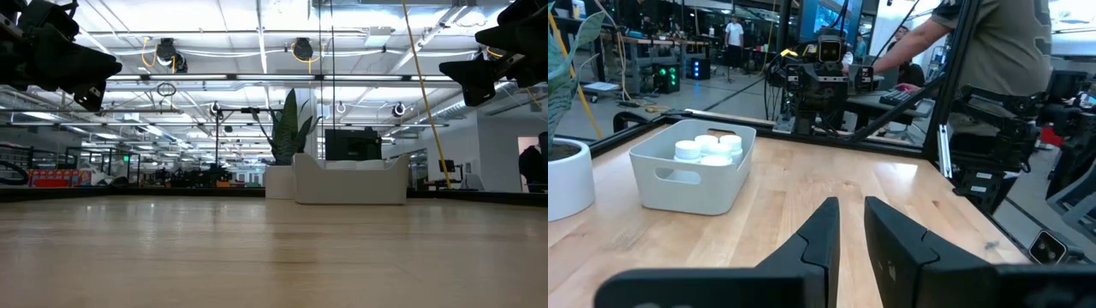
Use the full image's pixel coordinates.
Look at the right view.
forward distance from the gripper tips along the approach axis to the basket near (694, 175) (inches) = 9.1
the basket near (694, 175) L/R of the gripper = left
